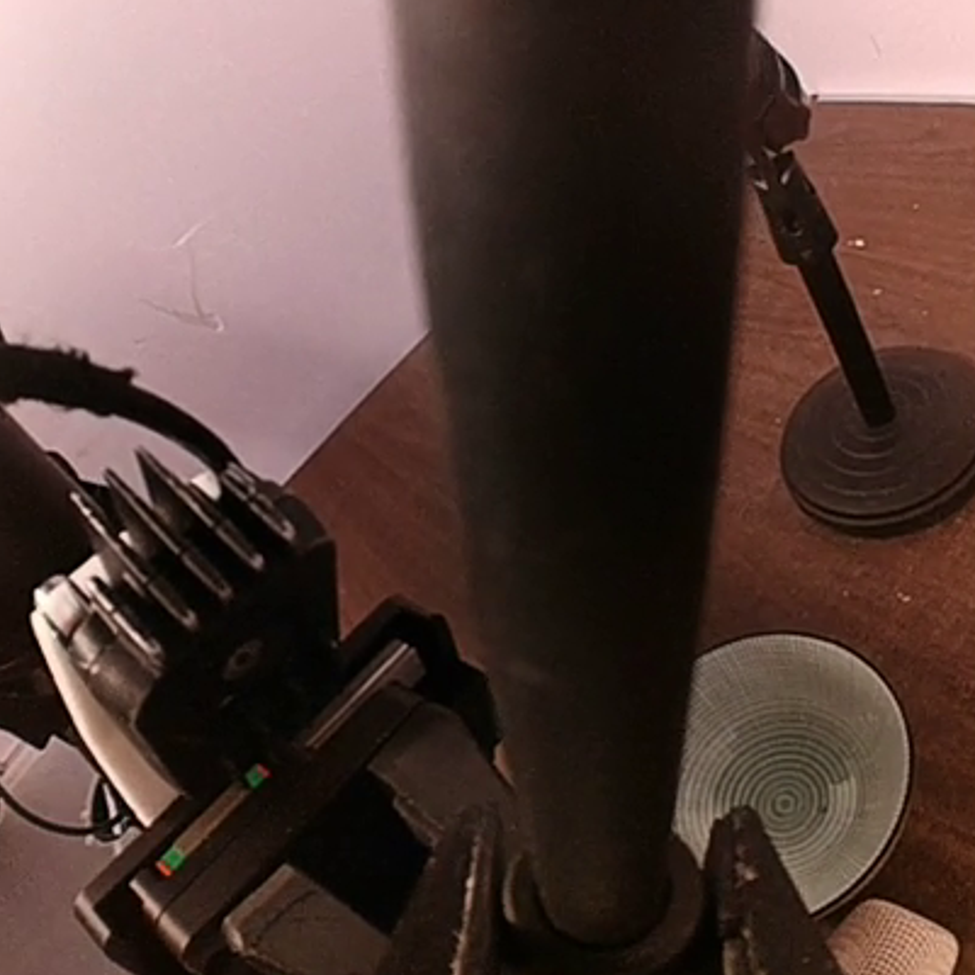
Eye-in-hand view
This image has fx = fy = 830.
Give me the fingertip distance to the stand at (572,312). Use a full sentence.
Measured from the fingertips, the stand at (572,312) is 8.3 cm away.

